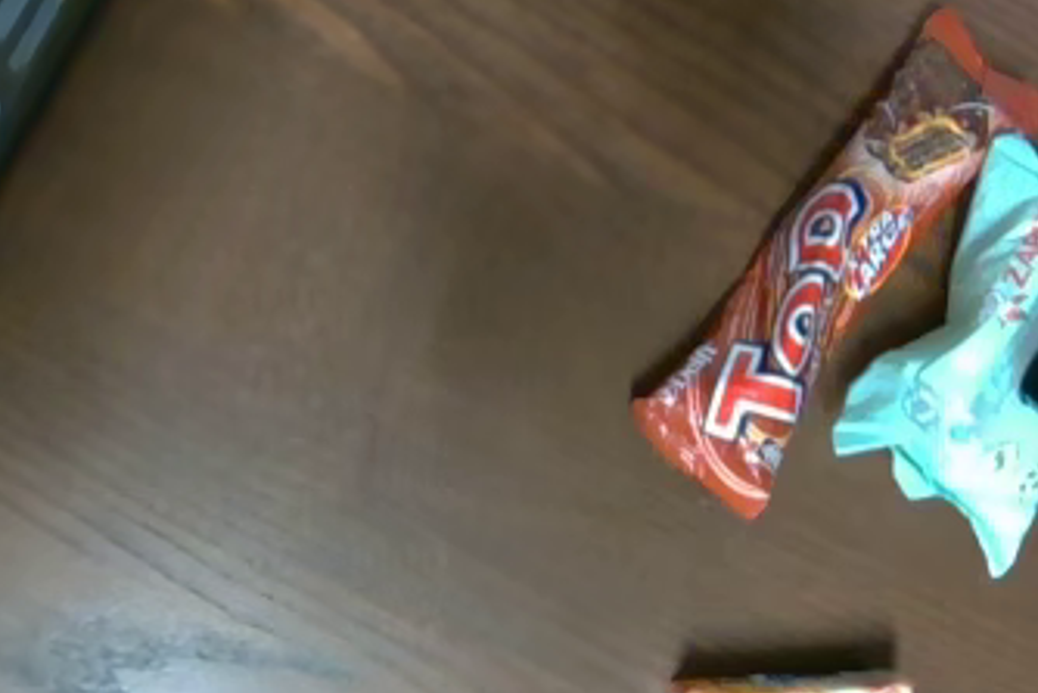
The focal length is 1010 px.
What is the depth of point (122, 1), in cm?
32.5
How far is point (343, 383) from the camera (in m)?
0.329
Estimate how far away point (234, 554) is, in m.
0.326
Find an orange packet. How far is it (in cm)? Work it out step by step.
Location: (719, 414)
Opposite edges: (687, 470), (991, 73)
Size in the image = √((991 - 687)² + (470 - 73)²) = 500 px
Actual size ≈ 16.6 cm
Depth = focal length × actual size / size in the image = 1010 × 16.6 / 500 = 33.5 cm
